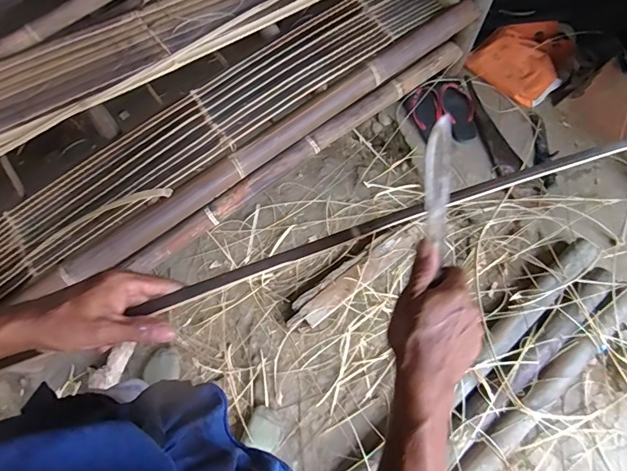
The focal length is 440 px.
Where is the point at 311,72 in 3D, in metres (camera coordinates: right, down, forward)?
(-0.006, -0.436, 1.181)

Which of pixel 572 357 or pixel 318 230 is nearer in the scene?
pixel 572 357

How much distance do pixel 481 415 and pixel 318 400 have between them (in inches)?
16.56

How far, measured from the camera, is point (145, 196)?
3.574 ft

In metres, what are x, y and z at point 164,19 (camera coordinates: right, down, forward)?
(-0.411, -0.593, 1.214)

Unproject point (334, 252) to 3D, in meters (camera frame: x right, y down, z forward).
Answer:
(0.065, 0.052, 1.345)

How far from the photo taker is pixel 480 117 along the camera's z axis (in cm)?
141.4

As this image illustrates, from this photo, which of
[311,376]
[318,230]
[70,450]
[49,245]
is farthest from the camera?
[318,230]

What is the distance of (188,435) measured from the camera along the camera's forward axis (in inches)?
17.61

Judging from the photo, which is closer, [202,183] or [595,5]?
[202,183]

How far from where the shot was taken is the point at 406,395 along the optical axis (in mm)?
377

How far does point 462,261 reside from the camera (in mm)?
1300

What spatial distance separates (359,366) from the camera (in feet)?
4.06

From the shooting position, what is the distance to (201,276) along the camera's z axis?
1.37 metres

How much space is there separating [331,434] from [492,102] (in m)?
1.12

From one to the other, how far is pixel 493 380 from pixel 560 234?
0.47 m

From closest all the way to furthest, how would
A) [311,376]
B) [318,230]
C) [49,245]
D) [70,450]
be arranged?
[70,450]
[49,245]
[311,376]
[318,230]

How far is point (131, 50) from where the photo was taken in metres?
1.18

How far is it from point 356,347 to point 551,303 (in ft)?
1.76

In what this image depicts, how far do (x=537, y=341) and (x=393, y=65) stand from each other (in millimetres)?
814

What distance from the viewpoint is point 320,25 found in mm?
1233

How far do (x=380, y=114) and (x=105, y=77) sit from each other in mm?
833

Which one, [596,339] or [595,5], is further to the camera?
[595,5]
